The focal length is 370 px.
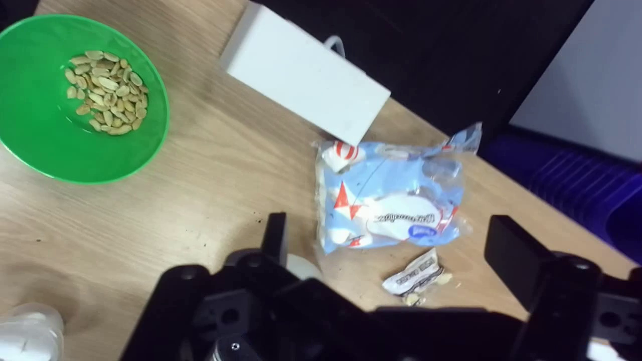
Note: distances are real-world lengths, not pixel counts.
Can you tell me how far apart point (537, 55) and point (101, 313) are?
4.934 ft

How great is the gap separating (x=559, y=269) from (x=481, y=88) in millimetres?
1368

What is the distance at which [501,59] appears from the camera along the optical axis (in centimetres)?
130.6

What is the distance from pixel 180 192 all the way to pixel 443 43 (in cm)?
109.1

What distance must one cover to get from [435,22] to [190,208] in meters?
1.075

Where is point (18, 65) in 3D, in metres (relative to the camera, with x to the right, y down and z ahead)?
(-0.279, -0.109, 0.341)

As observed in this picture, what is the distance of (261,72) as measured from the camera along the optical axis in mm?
377

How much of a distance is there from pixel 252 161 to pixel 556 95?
118.5 centimetres

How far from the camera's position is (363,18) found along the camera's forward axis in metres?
1.158

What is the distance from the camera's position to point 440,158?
1.540 feet

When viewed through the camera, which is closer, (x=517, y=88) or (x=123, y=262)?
(x=123, y=262)

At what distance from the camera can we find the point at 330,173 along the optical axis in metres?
0.438

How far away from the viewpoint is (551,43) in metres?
1.325

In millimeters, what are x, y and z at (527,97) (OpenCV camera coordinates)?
(761, -315, 1355)

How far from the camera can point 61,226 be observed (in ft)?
1.441

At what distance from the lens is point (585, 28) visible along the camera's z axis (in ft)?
4.128

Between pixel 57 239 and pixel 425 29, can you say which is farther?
pixel 425 29

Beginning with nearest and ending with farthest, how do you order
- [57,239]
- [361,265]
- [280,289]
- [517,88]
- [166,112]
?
[280,289] < [166,112] < [57,239] < [361,265] < [517,88]

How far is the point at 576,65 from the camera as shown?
3.962 feet

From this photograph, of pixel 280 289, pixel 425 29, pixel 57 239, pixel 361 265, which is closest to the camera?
pixel 280 289

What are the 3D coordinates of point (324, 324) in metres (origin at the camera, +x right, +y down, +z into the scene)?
(0.001, 0.032, 0.082)

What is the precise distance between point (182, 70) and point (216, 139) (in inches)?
3.38

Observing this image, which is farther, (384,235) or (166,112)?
(384,235)
